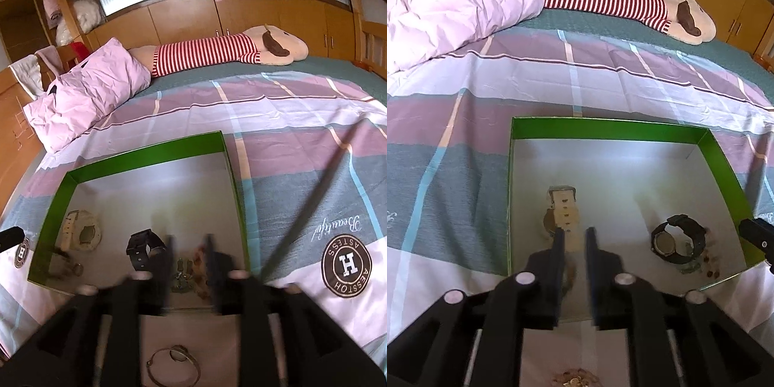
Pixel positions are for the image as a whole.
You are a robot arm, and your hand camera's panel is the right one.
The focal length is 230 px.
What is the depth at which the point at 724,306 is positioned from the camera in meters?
0.238

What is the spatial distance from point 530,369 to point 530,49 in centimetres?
58.4

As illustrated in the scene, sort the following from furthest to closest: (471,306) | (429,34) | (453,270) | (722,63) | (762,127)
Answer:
(722,63), (762,127), (429,34), (453,270), (471,306)

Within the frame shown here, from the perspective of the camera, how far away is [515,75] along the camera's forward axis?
0.394m

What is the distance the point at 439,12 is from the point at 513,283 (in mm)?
592

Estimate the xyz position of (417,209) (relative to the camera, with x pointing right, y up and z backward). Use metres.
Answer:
(-0.196, -0.024, -0.230)

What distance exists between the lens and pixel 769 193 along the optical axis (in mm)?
365

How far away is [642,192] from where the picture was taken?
1.000 ft

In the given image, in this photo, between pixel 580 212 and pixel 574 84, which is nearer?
pixel 580 212

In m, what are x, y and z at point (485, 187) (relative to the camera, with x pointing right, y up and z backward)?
(-0.115, 0.006, -0.265)

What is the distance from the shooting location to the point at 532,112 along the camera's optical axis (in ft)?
1.143

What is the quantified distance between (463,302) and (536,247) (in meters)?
0.176

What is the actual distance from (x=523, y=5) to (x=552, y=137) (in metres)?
0.534

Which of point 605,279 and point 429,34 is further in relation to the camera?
point 429,34

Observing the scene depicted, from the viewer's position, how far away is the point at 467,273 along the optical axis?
211 mm

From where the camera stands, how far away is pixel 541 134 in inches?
10.35

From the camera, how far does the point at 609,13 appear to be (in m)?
0.728

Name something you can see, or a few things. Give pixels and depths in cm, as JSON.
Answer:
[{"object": "green box", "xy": [721, 158], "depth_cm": 27.9}, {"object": "patchwork bedspread", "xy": [535, 93], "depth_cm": 37.3}, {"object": "cream watch", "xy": [560, 216], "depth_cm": 20.5}]
